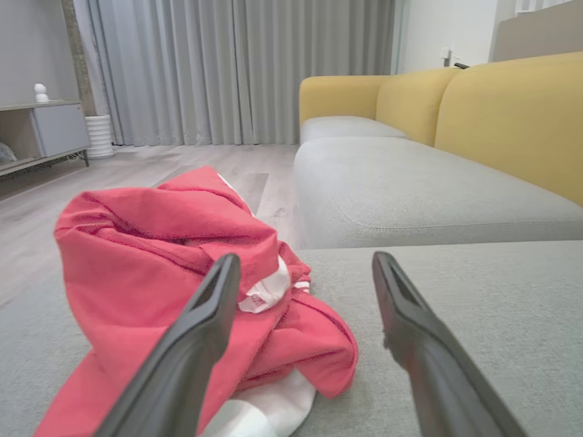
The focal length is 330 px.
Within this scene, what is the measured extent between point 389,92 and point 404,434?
97.21 inches

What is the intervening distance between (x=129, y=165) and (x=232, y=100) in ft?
4.444

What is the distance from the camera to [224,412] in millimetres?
167

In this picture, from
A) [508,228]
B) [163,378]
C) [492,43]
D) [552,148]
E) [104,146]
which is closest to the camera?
[163,378]

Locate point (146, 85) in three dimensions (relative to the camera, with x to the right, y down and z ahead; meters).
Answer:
(-1.479, -1.367, 3.510)

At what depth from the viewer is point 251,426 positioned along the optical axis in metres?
0.156

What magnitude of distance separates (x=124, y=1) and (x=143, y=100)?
0.892 metres

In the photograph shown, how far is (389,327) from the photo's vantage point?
85mm

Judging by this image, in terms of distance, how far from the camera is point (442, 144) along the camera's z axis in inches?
59.82

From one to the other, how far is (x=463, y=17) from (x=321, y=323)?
2327 millimetres

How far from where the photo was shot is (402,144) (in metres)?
1.252

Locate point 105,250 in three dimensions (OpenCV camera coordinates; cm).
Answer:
(-11.0, 1.9, 19.8)

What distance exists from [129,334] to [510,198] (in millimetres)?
744

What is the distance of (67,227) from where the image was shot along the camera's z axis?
199mm

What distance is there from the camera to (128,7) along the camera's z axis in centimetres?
327.6

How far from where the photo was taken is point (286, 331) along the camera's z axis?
0.656ft

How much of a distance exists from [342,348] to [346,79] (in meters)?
2.843

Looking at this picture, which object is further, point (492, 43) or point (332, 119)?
point (332, 119)

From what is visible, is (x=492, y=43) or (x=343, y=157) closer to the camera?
(x=343, y=157)

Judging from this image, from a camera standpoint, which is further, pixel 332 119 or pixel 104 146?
pixel 104 146

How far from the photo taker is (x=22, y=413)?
0.702 feet

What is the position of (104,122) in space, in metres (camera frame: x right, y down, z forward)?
(-1.599, -0.823, 2.927)

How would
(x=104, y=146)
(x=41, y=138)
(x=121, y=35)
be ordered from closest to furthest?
(x=41, y=138) → (x=104, y=146) → (x=121, y=35)
